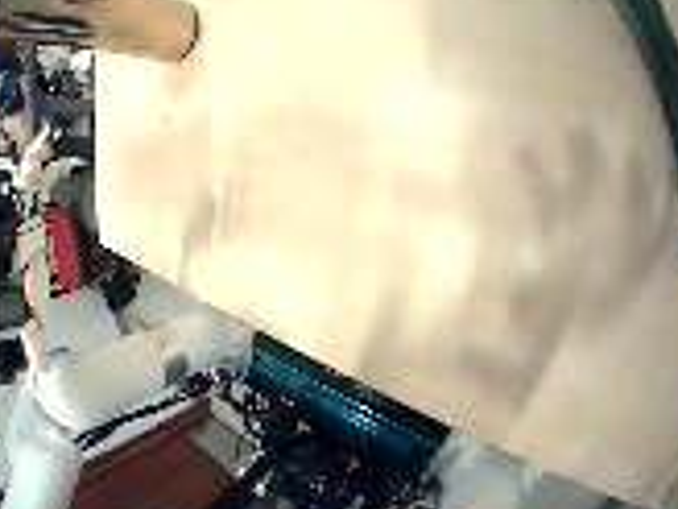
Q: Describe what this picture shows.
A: A large, blurry cream-coloured surface fills most of the view, with a jumble of white, red, brown, dark and shiny blue things beyond its edge at the left and bottom.
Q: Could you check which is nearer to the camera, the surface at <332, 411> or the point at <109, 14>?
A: The point at <109, 14>
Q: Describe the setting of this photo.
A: It looks like a cluttered space, with many mixed items packed around a large pale surface.
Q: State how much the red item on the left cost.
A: The photo can't show what the red item cost, so I can't tell.
